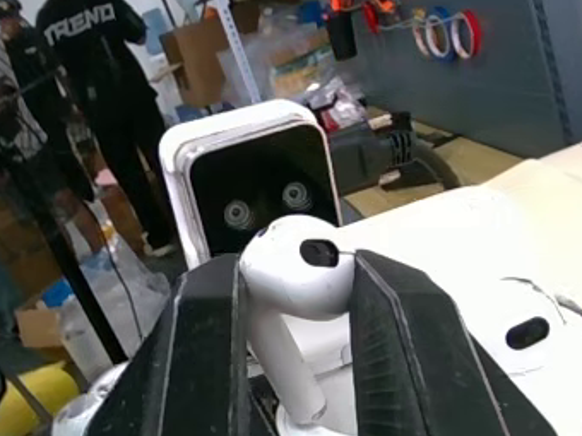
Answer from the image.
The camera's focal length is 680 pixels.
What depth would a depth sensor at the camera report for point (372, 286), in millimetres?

89 mm

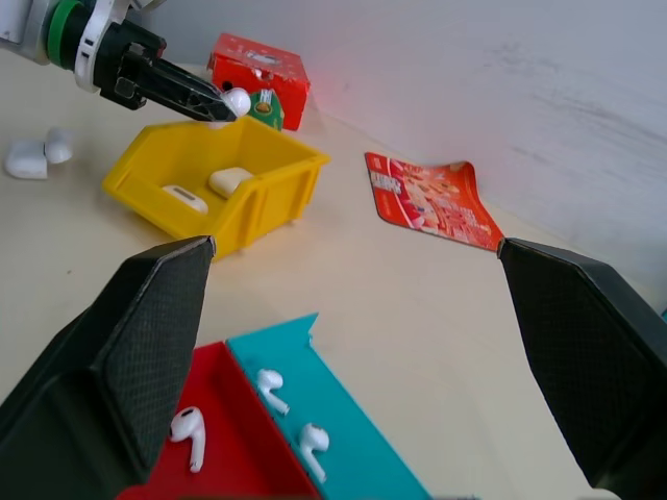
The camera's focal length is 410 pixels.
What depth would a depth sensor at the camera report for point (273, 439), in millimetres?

215 mm

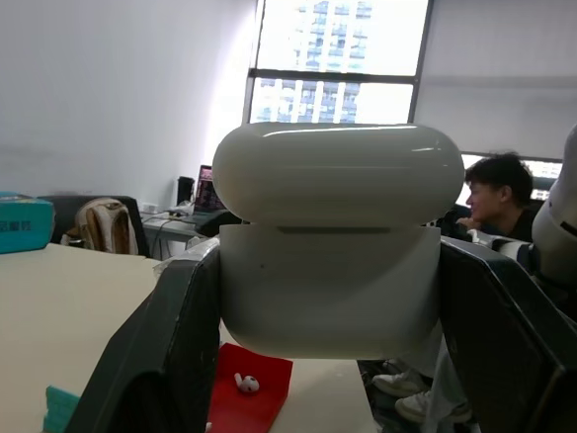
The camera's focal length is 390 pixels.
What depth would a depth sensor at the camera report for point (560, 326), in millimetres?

61 mm

